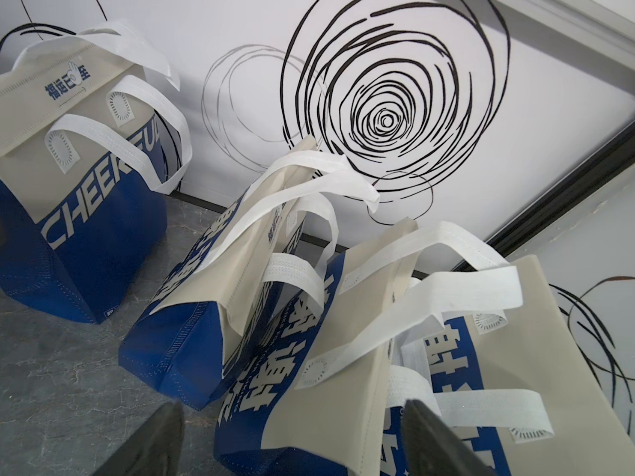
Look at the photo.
As viewed from the wrist camera, by how much is the white handle seen at (132, 84) above or below the gripper's line? No need to be exact.

Offset is 10 centimeters up.

Horizontally speaking, is the white handle seen at (132, 84) right of the tool tip? Yes or no?

No.

What is the full left/right, up/down, forward/back move of the jaws toward the bag seen at (43, 143)? No need to be exact.

Looks like 19 centimeters left, 6 centimeters up and 17 centimeters forward.

how much further does the gripper need to advance to be level with the white handle seen at (132, 84)
No need to be exact.

26 centimeters ahead.

